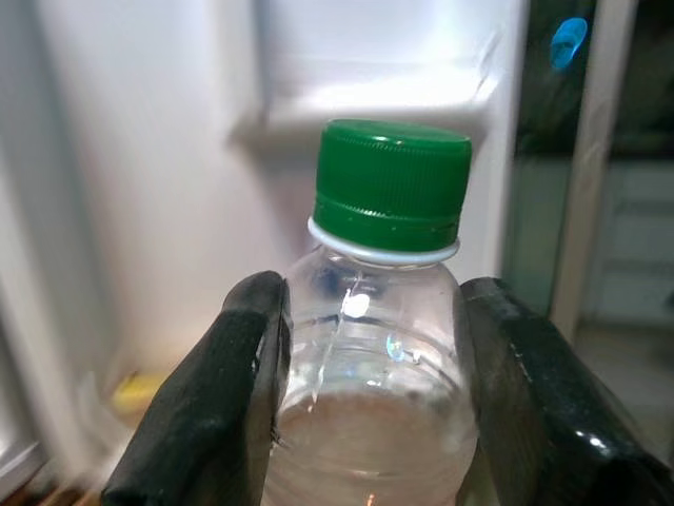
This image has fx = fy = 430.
Tell me the distance from the viewpoint to the green cap at 392,186.
~2.8 inches

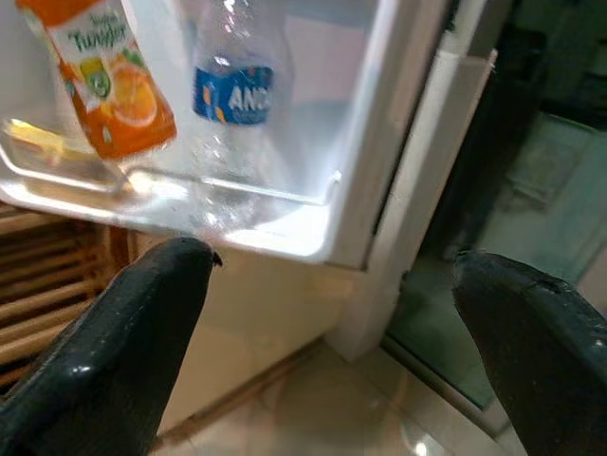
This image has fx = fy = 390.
Tell me the distance from the viewpoint to the orange label at 113,84.
~9.6 inches

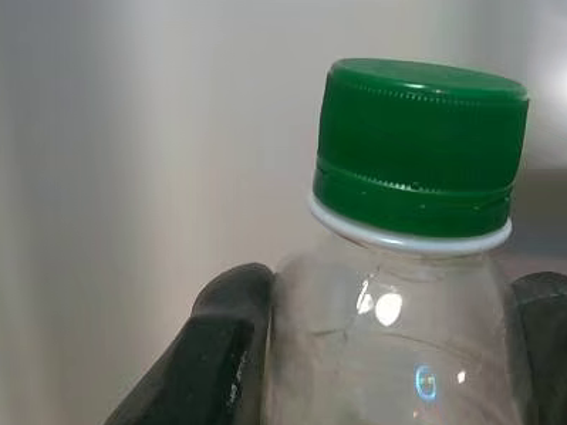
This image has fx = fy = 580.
Tell me the distance from the viewpoint to the surface at 444,206.
~2.8 inches

